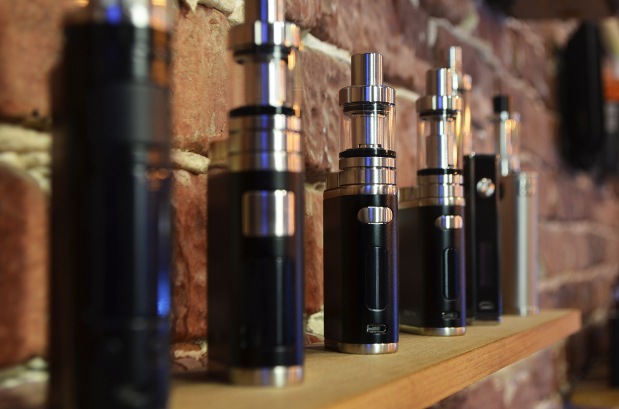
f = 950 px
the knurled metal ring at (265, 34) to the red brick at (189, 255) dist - 9.6 cm
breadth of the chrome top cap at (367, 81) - 2.1 cm
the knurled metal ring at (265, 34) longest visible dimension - 2.3 cm
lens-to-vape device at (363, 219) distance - 35.4 cm
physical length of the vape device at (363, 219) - 11.3 cm
